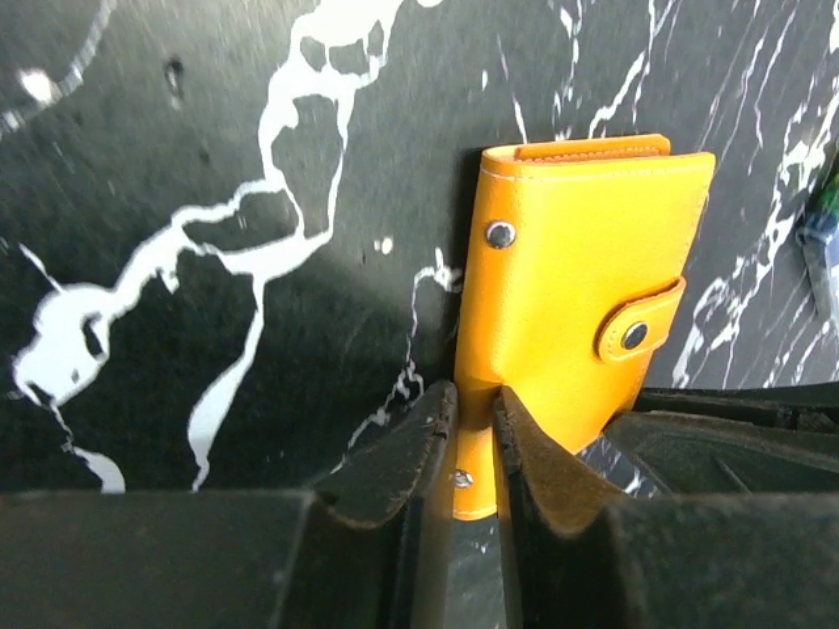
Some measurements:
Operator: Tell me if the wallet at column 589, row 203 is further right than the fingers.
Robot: yes
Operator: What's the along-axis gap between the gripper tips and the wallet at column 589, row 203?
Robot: 2.3 cm
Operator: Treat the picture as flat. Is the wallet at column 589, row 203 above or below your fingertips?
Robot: above
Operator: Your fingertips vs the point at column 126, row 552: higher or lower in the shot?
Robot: higher
